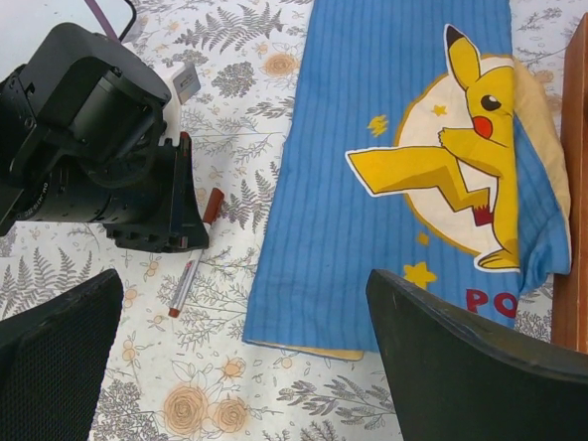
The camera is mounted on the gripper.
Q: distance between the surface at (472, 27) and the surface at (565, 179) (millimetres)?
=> 222
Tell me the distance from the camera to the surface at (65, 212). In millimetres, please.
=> 258
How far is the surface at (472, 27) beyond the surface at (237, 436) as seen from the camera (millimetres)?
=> 158
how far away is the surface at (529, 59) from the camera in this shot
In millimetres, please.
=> 495
